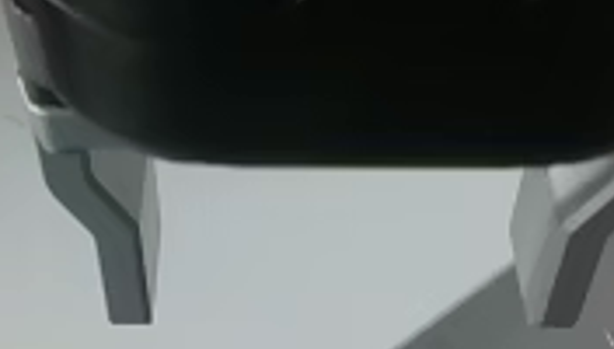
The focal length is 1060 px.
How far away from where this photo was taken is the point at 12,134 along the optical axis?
0.469 meters

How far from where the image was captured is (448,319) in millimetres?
399

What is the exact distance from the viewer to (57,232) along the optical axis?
42.8cm

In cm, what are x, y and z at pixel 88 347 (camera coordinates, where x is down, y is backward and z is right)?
(6.4, -38.7, -8.1)

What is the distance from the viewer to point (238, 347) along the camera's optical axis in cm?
38.9

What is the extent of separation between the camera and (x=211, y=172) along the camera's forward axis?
0.455m

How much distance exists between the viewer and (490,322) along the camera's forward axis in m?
0.398

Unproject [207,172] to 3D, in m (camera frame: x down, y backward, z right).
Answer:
(-0.001, -0.455, -0.043)

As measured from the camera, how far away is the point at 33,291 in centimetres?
40.6

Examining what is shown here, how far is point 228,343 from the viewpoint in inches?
15.38

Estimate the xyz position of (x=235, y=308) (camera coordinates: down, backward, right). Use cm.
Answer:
(5.1, -40.2, -2.7)

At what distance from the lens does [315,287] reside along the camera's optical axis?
0.410 m
